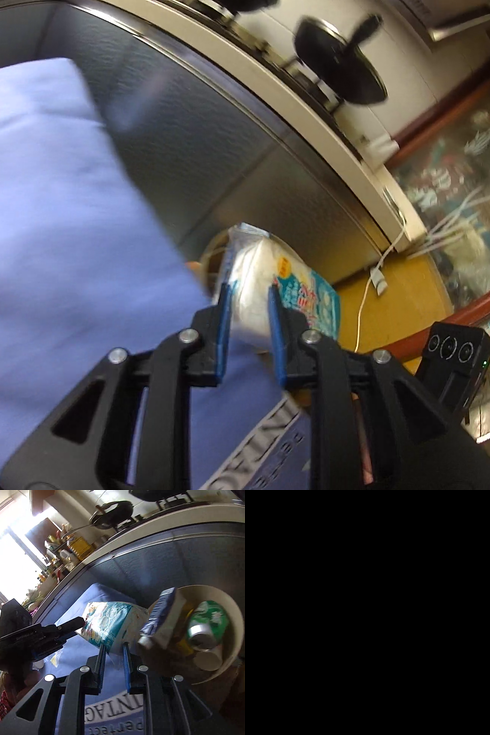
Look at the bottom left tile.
Operator: Find the distance between the surface at column 136, row 543 and the camera. Give it in centimeters. Roughly is fine.
Robot: approx. 43 cm
Operator: So which is further, the surface at column 89, row 566 or the surface at column 47, row 582?
Robot: the surface at column 47, row 582
Operator: For my depth test, please say which of the surface at column 20, row 592 and the surface at column 76, row 616 is the farther object.
Robot: the surface at column 20, row 592
Operator: How far does the surface at column 44, row 539 lie from the point of view of this shot? Give it in centimeters. Roughly is fine.
Robot: approx. 104 cm
